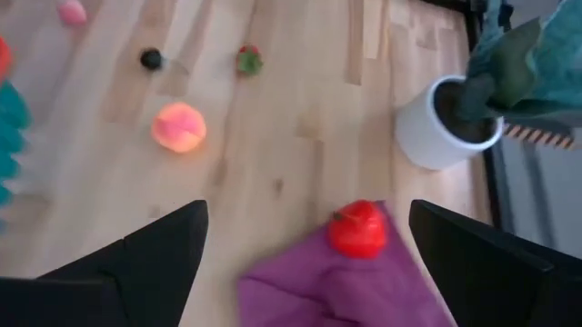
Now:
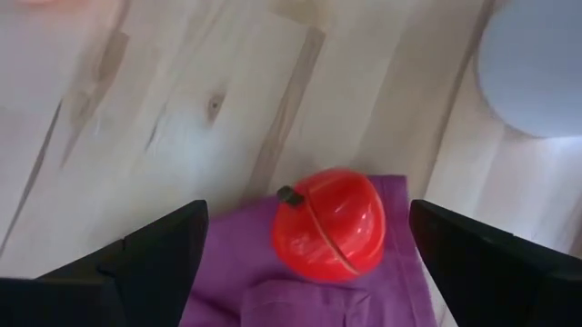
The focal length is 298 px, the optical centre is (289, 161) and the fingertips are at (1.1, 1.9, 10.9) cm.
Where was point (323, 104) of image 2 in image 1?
[331, 175]
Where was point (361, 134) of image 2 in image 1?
[354, 185]
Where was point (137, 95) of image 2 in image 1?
[238, 189]
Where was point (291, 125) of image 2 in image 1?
[319, 189]
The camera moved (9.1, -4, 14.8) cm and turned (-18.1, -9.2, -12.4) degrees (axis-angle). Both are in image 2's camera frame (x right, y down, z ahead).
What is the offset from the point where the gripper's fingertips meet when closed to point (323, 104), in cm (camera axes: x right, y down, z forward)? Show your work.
Same point in image 1: (331, 175)
Lens distortion: small
Corrected for the turn = (331, 175) rotated by (18.1, 9.2, 12.4) degrees = (390, 93)
Parallax in x = 390 - 323 = 67 px
Pixels from centre = 390 - 289 = 101 px
Depth = (focal length · move right - pixels from centre · move ahead) / parallax = (298 · 9.1 - 101 · 14.8) / 67 = (2711.8 - 1494.8) / 67 = 1217 / 67 = 18.2 cm
Right of the camera = (x - centre x) · depth / focal length = (323 - 289) · 18.2 / 298 = 2.1 cm
Down from the camera = (y - centre y) · depth / focal length = (104 - 161) · 18.2 / 298 = -3.5 cm
Offset = (right, down, depth) - fingertips = (2.1, -3.5, 18.2) - (1.1, 1.9, 10.9) = (1.0, -5.4, 7.3) cm
Would closing now pinch that exact spot? no
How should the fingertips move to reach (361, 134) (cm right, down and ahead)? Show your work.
Same point in image 1: (354, 185)
Lens distortion: small
Corrected for the turn = (354, 185) rotated by (18.1, 9.2, 12.4) degrees = (411, 109)
Parallax in x = 411 - 361 = 50 px
Pixels from centre = 411 - 289 = 122 px
Depth = (focal length · move right - pixels from centre · move ahead) / parallax = (298 · 9.1 - 122 · 14.8) / 50 = (2711.8 - 1805.6) / 50 = 906.2 / 50 = 18.1 cm
Right of the camera = (x - centre x) · depth / focal length = (361 - 289) · 18.1 / 298 = 4.4 cm
Down from the camera = (y - centre y) · depth / focal length = (134 - 161) · 18.1 / 298 = -1.6 cm
Offset = (right, down, depth) - fingertips = (4.4, -1.6, 18.1) - (1.1, 1.9, 10.9) = (3.3, -3.5, 7.2) cm
Would closing now pinch that exact spot? no
